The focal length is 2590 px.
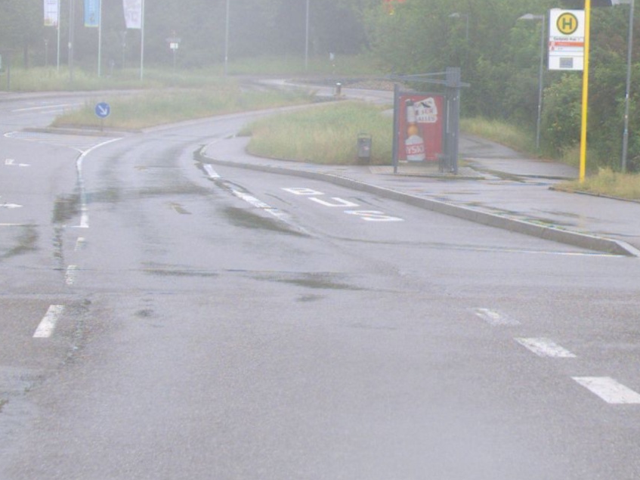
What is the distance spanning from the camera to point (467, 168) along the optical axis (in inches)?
2540

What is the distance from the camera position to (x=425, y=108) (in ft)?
226

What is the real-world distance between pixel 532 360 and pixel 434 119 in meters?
51.6

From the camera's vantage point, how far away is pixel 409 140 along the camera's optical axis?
2874 inches

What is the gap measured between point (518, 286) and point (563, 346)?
6264 millimetres

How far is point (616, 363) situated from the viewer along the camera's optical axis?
17.0m

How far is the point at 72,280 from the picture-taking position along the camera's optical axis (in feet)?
82.3

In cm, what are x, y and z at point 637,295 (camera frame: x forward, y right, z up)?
(2318, 285, -50)

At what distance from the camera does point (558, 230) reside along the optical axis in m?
35.9

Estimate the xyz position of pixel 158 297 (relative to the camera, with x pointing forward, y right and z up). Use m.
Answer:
(22.98, -1.43, -0.50)

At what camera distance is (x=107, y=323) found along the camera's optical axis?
20374 mm

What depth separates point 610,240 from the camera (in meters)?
32.7

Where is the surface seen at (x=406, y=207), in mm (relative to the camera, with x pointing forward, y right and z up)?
(44380, 1478, 558)

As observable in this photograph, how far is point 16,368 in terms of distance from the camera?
54.7ft
